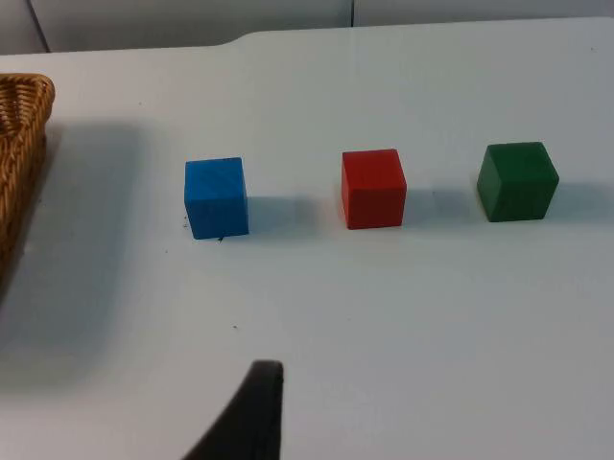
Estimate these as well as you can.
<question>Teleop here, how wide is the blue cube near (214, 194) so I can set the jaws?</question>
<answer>49 mm</answer>
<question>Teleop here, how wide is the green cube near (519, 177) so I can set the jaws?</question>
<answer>74 mm</answer>
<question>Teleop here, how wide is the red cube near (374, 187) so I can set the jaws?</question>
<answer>56 mm</answer>
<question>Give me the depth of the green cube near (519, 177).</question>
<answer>474 mm</answer>
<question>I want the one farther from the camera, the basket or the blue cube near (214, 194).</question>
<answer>The basket</answer>
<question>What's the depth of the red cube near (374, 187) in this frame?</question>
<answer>472 mm</answer>
